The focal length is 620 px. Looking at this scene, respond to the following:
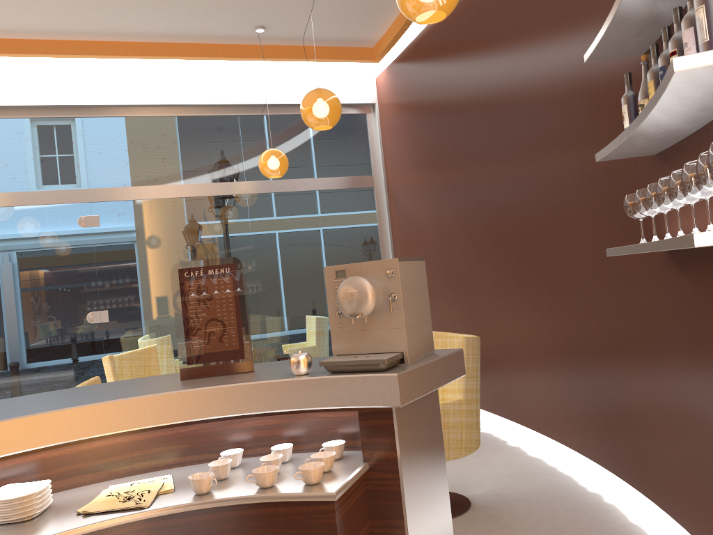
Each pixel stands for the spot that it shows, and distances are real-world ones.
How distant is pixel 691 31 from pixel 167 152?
5.85m

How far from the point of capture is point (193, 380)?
2.12 metres

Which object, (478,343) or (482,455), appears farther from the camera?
(482,455)

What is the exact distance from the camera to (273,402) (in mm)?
1930

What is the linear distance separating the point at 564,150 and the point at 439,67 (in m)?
2.36

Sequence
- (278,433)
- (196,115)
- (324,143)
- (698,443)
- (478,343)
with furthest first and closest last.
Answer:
(324,143) → (196,115) → (478,343) → (698,443) → (278,433)

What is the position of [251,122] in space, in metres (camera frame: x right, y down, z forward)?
(-1.19, -1.65, 7.04)

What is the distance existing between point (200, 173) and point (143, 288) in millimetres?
1400

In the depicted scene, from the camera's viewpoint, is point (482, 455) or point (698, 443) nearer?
point (698, 443)

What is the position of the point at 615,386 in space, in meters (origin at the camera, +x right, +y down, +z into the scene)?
(1.46, 0.67, 3.48)

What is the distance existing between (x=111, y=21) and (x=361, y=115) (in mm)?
2956

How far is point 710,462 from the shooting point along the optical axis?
8.09 ft

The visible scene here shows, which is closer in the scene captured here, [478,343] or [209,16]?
[478,343]

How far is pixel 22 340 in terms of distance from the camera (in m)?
6.18

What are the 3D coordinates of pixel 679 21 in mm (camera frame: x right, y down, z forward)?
(1004, -762, 1918)

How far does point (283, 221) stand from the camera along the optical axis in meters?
7.09

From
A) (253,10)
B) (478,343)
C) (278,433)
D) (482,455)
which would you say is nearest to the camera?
(278,433)

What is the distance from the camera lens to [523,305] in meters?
4.72

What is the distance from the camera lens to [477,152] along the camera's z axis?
17.3 feet

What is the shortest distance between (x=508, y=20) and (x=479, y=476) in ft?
10.6

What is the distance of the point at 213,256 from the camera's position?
682 cm

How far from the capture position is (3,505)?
1.67 m

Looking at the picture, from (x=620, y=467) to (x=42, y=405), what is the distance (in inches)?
120
